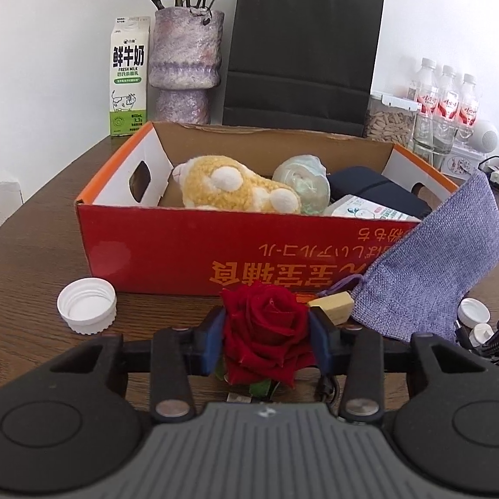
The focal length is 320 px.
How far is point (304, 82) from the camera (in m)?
0.524
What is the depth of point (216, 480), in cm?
4.0
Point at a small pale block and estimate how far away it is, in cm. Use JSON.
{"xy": [336, 307], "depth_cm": 20.5}
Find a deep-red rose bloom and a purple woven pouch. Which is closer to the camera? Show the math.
Deep-red rose bloom: at (267, 324), depth ≈ 13.7 cm
Purple woven pouch: at (411, 291), depth ≈ 23.1 cm
Depths: 13.7 < 23.1
Answer: deep-red rose bloom
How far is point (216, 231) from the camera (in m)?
0.195
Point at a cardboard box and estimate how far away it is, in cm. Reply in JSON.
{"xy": [142, 242], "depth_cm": 19.4}
